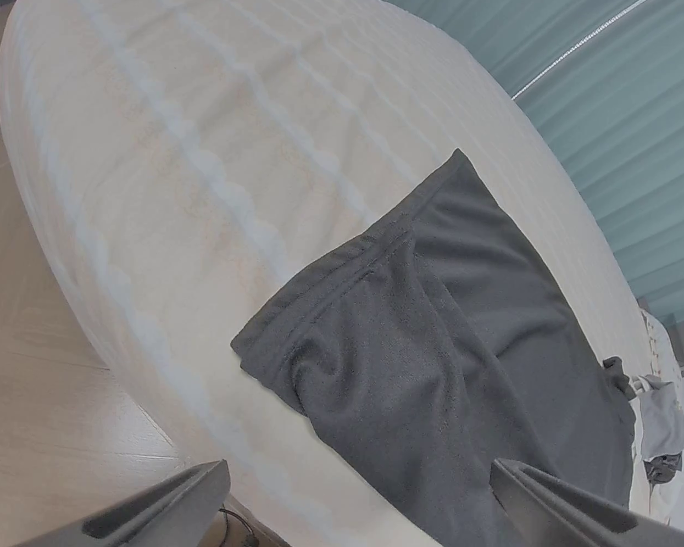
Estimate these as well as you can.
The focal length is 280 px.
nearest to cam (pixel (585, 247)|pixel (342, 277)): Pixel (342, 277)
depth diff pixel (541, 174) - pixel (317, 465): 17.8 inches
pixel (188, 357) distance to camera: 4.5 inches
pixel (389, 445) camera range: 5.0 inches
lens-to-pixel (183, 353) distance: 4.5 inches
